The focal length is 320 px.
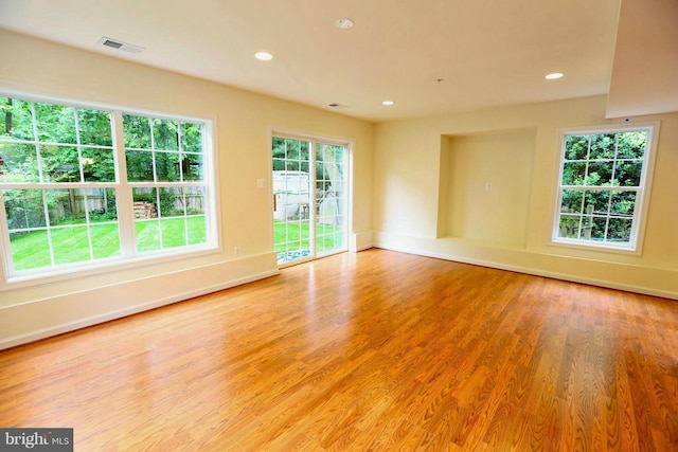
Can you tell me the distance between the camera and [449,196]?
19.7 ft

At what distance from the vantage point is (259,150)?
4.30 m

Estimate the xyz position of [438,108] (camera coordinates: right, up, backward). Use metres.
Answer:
(1.55, 1.85, -4.96)

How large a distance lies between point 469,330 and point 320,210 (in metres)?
3.32

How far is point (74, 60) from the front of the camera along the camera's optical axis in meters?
2.78

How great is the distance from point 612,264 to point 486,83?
114 inches

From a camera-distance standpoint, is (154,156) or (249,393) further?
(154,156)

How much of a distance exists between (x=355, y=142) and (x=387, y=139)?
74 centimetres

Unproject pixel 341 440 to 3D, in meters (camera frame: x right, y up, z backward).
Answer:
(0.01, -1.16, -1.70)

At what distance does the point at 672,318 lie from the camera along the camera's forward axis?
10.8 feet

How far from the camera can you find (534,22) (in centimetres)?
227

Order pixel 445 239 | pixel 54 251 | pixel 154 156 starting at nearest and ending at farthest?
pixel 54 251 → pixel 154 156 → pixel 445 239

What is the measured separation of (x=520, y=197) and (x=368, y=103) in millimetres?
2927

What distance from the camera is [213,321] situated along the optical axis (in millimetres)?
3113

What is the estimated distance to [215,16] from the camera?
223 centimetres

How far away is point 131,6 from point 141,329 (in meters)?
2.60

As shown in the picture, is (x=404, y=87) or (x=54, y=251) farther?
(x=404, y=87)

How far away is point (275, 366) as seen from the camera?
2.37 metres

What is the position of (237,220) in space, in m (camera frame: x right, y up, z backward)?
(-1.33, 0.07, -4.16)

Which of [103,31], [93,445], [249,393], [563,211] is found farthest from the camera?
[563,211]

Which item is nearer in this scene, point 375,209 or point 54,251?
point 54,251

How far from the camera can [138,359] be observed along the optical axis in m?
2.45

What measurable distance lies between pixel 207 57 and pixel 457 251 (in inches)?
182
